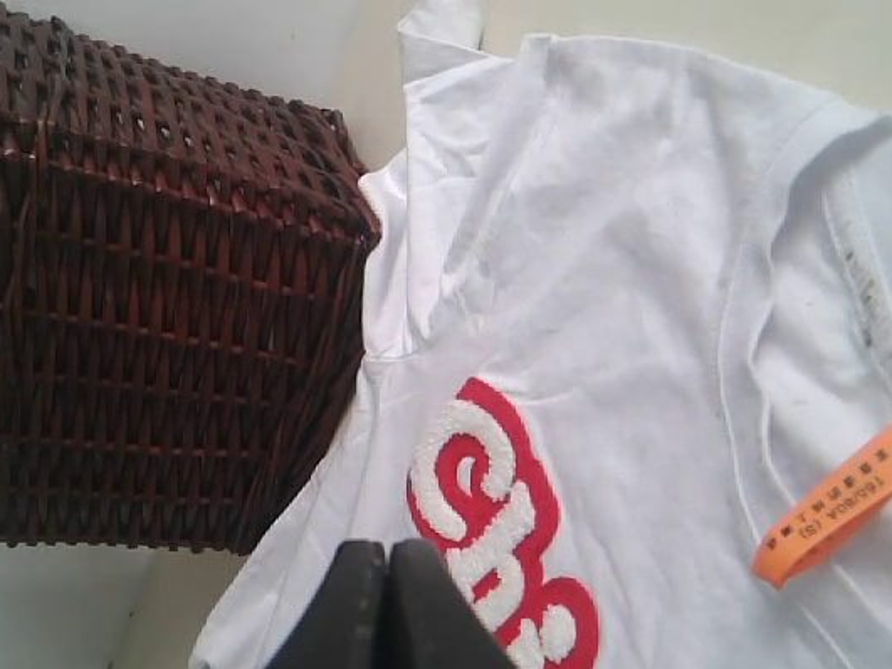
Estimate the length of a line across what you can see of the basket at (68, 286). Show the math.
Physical span ~ 32.5 cm
Edges: (108, 543), (114, 46)
Span in the image = sqrt((114 - 108)**2 + (543 - 46)**2) = 497 px
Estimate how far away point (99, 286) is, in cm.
44.1
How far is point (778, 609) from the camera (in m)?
0.231
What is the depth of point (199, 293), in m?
0.458
